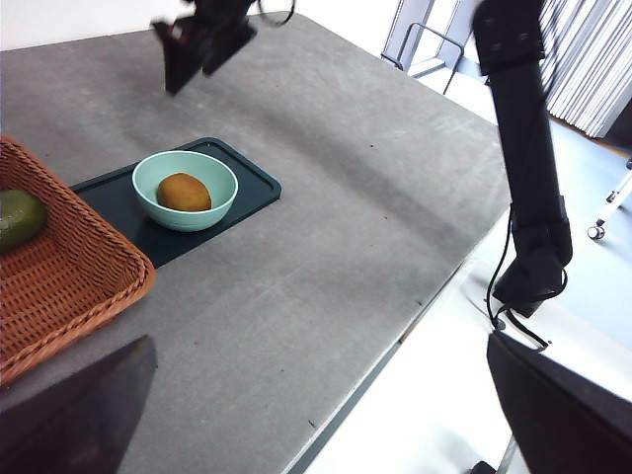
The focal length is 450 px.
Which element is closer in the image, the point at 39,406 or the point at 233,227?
the point at 39,406

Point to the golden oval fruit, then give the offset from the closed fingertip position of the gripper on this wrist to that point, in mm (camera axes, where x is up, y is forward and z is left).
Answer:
[183,191], offset (86, 419, 170)

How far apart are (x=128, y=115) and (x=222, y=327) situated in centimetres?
41.9

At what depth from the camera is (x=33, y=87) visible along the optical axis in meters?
0.696

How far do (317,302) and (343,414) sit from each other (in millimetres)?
135

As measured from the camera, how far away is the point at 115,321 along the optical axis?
1.487 feet

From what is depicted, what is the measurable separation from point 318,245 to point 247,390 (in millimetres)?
231

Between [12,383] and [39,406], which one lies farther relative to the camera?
[12,383]

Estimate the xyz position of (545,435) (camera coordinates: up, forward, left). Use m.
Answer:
(-0.042, 0.095, -0.047)

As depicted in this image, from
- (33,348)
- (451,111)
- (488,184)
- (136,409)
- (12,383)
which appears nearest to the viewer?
(136,409)

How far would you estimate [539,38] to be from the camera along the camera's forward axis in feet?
1.457

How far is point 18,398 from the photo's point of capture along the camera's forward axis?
0.379 meters

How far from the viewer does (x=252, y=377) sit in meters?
0.448

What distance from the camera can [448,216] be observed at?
737 millimetres

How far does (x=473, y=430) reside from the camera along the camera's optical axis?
0.468 metres

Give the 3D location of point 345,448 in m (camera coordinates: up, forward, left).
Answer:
(-0.197, 0.421, -0.020)

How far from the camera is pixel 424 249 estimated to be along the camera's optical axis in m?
0.660

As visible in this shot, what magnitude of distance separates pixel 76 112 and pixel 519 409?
29.41 inches
